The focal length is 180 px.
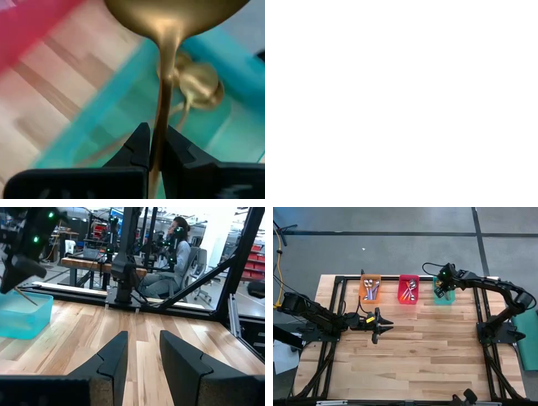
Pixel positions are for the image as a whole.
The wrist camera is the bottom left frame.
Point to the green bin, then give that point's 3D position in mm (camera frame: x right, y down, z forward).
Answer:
[2, 312], at (-267, 12, 360)

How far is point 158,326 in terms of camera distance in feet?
1.804

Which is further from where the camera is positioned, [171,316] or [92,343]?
[171,316]

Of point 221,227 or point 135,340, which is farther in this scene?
point 221,227

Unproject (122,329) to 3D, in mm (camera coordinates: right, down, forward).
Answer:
(-27, 63, 503)

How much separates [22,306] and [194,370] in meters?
0.521

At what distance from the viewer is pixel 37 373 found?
30.2cm

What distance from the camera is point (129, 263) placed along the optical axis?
0.577 m

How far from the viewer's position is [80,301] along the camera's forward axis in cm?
63.6

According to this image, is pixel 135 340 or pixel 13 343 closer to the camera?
pixel 13 343

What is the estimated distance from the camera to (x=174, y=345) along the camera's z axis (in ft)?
0.275

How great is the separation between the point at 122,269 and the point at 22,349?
356 millimetres

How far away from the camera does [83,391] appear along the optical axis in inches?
1.36

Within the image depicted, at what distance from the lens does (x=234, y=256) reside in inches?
23.03

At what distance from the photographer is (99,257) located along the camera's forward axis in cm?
172.9

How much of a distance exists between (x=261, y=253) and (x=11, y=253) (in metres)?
5.291

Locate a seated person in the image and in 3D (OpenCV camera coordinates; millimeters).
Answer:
[181, 257], at (502, -497, 1852)

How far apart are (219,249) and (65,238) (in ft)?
12.883

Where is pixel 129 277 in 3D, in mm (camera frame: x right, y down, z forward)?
(-10, -94, 597)
